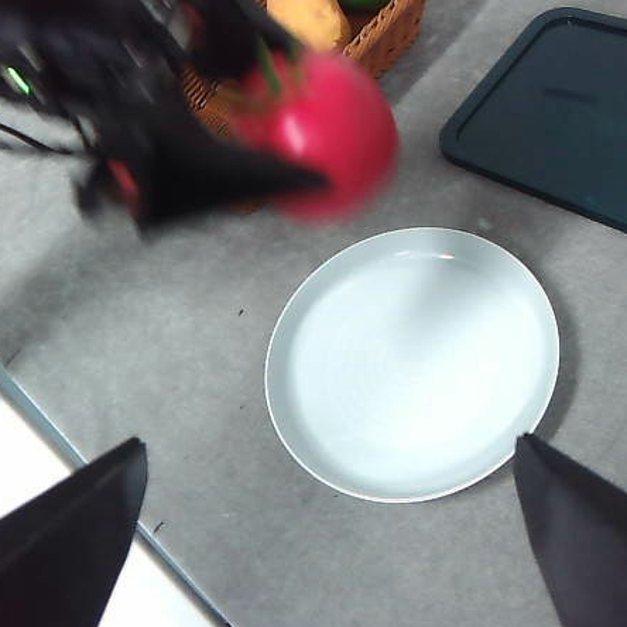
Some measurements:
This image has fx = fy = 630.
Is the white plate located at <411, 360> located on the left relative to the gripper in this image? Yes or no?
No.
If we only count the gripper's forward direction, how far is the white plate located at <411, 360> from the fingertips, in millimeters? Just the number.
259
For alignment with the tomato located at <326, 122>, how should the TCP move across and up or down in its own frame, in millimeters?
2 left, then 46 up
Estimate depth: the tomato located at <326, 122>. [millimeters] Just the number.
268
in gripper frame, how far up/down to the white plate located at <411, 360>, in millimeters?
108 down
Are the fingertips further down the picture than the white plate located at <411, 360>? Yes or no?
Yes.
